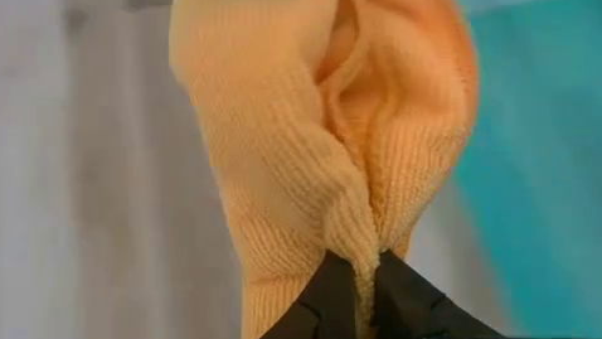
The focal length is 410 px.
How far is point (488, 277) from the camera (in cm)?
22.3
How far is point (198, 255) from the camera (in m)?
0.229
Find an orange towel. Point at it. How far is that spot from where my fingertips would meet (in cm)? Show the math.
Where the fingertips would meet: at (351, 264), depth: about 10.9 cm
Orange towel: at (323, 63), depth: about 11.5 cm
Ahead = object depth - fingertip depth = 11.5 - 10.9 = 0.6 cm
Right of the fingertips: about -0.7 cm
Down from the fingertips: about -5.5 cm
Distance = sqrt(ahead^2 + right^2 + down^2) = sqrt(0.6^2 + (-0.7)^2 + (-5.5)^2) = 5.6 cm
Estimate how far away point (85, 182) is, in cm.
24.5
